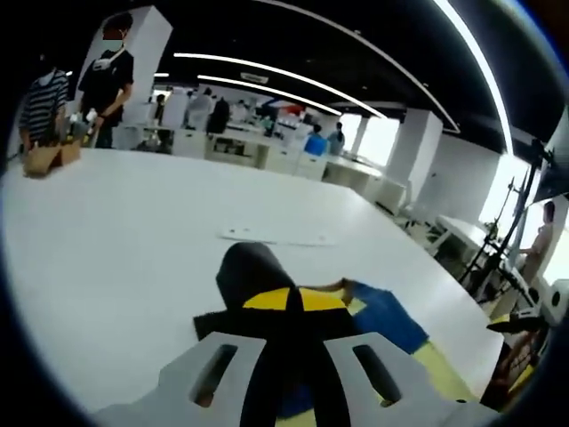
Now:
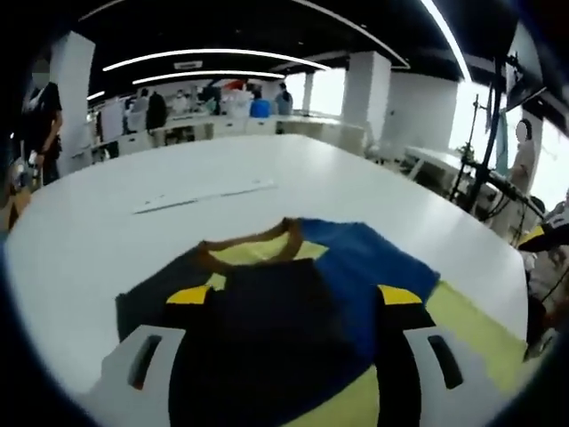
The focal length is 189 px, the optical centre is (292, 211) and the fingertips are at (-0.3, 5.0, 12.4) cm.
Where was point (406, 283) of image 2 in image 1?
[406, 337]
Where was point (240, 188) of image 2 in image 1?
[309, 241]
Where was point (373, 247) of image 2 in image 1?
[393, 310]
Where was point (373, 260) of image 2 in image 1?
[391, 318]
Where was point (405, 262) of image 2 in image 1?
[410, 324]
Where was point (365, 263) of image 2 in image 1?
[386, 320]
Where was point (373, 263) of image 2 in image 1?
[390, 321]
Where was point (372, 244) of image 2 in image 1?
[393, 308]
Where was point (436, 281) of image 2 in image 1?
[424, 340]
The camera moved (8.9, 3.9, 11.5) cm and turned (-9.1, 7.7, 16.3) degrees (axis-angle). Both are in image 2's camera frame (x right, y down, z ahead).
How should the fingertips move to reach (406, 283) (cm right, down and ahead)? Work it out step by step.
Match in image 1: (406, 337)
Lens distortion: too large to triangulate
Depth ≈ 17.2 cm
Right of the camera ≈ 12.8 cm
Down from the camera ≈ 8.0 cm
Offset = (right, down, depth) - fingertips = (12.8, 8.0, 17.2) - (-0.3, 5.0, 12.4) = (13.1, 3.0, 4.8) cm
If I closed now, would that point be between the fingertips? no
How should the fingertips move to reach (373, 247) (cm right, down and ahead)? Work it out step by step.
Match in image 1: (393, 310)
Lens distortion: too large to triangulate
Depth ≈ 22.5 cm
Right of the camera ≈ 10.5 cm
Down from the camera ≈ 4.7 cm
Offset = (right, down, depth) - fingertips = (10.5, 4.7, 22.5) - (-0.3, 5.0, 12.4) = (10.8, -0.3, 10.1) cm
If I closed now, would that point be between the fingertips? no
